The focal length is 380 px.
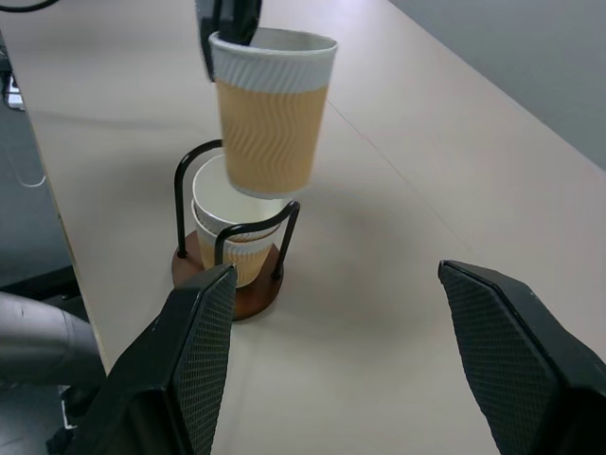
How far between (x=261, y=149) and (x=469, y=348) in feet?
0.535

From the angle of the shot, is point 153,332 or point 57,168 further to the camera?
point 57,168

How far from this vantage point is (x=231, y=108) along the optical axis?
208 millimetres

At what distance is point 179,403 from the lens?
0.199 feet

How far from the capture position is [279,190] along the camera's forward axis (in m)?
0.239

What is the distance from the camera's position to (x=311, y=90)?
0.663 ft

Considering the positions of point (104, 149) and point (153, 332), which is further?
point (104, 149)

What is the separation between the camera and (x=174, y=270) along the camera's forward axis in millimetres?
348

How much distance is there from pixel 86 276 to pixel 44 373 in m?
0.228

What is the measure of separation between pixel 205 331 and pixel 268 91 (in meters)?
0.151

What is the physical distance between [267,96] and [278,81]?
0.033 ft

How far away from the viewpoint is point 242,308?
33.9 cm

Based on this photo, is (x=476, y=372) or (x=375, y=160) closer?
(x=476, y=372)

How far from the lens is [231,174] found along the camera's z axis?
0.787 feet

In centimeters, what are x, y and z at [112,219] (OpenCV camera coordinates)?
(-18.8, -0.8, 37.5)

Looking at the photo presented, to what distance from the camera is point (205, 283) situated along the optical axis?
0.084 meters

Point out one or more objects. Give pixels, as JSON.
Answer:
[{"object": "cups", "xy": [233, 213]}]

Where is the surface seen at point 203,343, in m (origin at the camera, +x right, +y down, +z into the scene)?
(-0.019, 0.023, 0.073)
